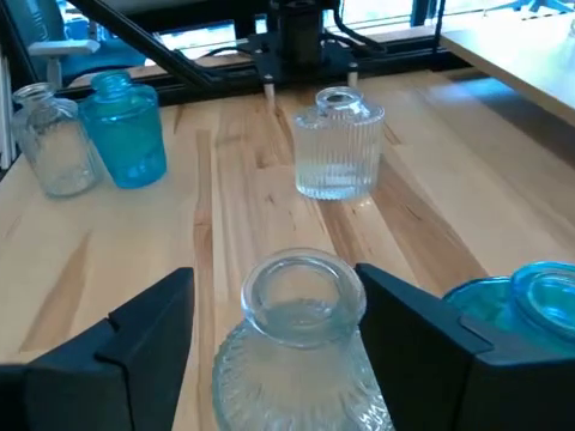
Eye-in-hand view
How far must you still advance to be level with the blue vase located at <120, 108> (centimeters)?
24.2cm.
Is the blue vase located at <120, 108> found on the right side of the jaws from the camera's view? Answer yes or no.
No.
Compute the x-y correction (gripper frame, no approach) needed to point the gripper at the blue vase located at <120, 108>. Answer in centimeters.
Left 11.2cm, then up 2.7cm.
